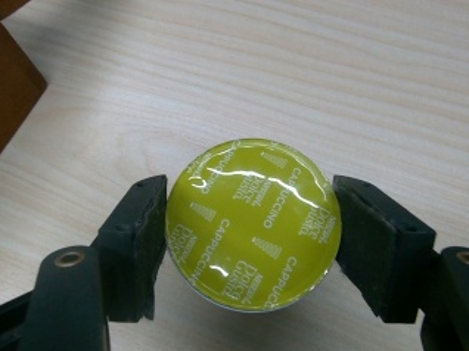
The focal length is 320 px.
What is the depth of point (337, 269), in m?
0.134
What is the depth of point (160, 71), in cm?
17.8
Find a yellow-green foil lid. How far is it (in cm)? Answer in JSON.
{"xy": [254, 213], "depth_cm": 8.4}
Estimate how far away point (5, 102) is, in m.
0.151
